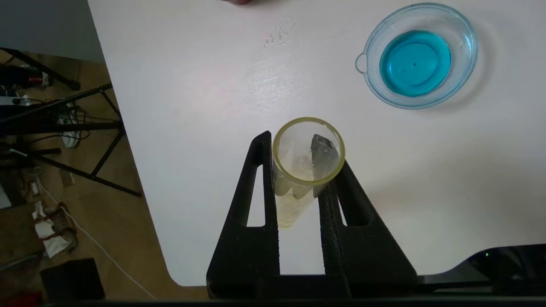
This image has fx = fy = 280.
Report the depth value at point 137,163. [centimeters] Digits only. 45.3
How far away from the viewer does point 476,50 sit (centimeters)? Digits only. 24.5
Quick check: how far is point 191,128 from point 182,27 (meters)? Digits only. 0.144
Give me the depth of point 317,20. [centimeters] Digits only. 30.9
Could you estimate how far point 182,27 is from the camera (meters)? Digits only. 0.385
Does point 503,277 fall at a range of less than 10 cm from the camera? No
